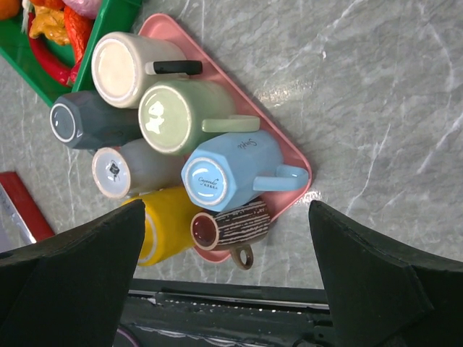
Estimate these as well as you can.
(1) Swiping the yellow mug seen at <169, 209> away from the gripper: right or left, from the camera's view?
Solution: Left.
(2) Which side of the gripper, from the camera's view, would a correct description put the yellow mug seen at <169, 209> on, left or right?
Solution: Left.
